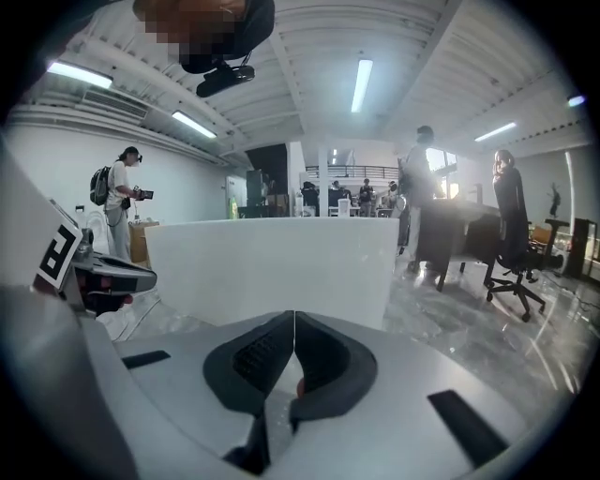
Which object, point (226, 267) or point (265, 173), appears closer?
point (226, 267)

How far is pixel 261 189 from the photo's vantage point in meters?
3.762

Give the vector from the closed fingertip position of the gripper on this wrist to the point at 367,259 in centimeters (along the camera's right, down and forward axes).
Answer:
(23.1, -0.2, 31.7)

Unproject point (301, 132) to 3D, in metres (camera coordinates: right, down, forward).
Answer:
(0.112, -2.774, 3.017)

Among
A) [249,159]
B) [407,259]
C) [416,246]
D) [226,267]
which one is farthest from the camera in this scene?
[249,159]

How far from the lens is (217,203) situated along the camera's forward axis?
4486 mm

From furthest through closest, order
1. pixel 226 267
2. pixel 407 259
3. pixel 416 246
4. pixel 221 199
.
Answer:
pixel 221 199 > pixel 407 259 > pixel 416 246 > pixel 226 267

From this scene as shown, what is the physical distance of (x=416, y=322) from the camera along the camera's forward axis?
0.596 m

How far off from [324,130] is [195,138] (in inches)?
130.39

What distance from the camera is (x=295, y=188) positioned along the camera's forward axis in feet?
13.291

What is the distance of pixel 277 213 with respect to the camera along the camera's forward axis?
3.382m

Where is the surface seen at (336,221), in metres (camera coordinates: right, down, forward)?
(0.118, -0.065, 0.416)

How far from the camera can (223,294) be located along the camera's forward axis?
583 mm

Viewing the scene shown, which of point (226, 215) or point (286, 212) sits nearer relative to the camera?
point (286, 212)

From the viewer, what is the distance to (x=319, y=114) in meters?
2.443

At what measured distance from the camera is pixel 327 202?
3.255 meters

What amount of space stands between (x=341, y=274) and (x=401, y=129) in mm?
4348

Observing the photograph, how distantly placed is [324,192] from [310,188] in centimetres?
51.8

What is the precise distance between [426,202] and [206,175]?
5.280 meters

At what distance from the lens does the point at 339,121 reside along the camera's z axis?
8.650 ft

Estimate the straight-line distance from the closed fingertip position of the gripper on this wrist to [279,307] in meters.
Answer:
0.478

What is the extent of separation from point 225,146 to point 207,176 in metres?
1.174

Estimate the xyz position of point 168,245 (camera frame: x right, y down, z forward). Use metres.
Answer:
(-0.684, 0.009, 0.601)

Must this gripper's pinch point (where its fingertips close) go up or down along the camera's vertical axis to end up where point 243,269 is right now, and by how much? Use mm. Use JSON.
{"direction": "down", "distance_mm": 49}

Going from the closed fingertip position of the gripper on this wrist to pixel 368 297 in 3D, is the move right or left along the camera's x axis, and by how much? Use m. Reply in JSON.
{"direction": "right", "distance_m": 0.262}

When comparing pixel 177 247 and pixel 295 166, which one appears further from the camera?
pixel 295 166

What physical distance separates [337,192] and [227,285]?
3500 mm
